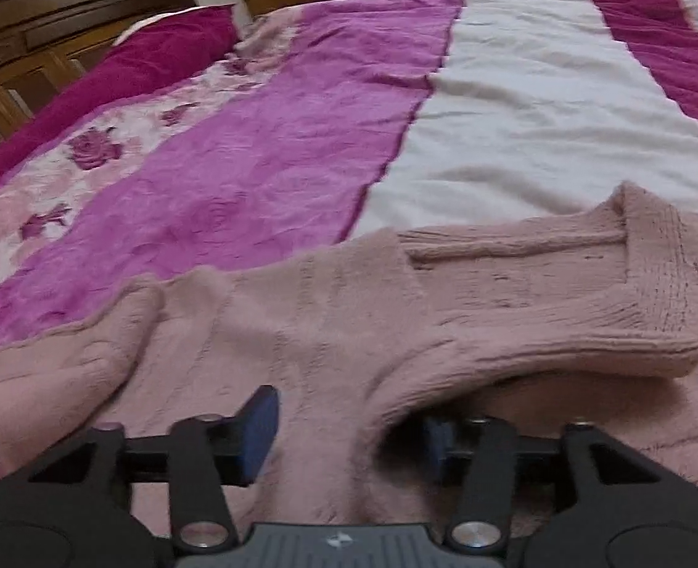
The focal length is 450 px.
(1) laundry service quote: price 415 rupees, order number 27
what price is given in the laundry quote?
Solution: the quoted price is 415 rupees.
(2) Estimate the true distance between the point seen at x=4, y=20 and the surface at x=13, y=22. [cm] Roughly is fine. Don't use digits.
Solution: four centimetres
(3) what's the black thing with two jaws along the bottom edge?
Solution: it's a gripper, probably the one the camera is mounted on.
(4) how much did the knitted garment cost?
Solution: i can't tell what it cost from a photo.
(5) The surface at x=316, y=315 or the point seen at x=4, y=20: which one is nearer the camera?
Solution: the surface at x=316, y=315
(6) Estimate depth: the surface at x=121, y=20. [cm] Roughly is fine. Don't use digits.
Solution: one hundred thirty-four centimetres
(7) Along the viewing direction, how far away is the surface at x=301, y=512 in cm? Roughly is fine. Don't use digits.
Solution: fifteen centimetres
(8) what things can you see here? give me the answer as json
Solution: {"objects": ["pink knit garment", "bedspread with purple, white and floral sections", "dark magenta pillow or bedding", "brown wooden furniture", "black gripper"]}
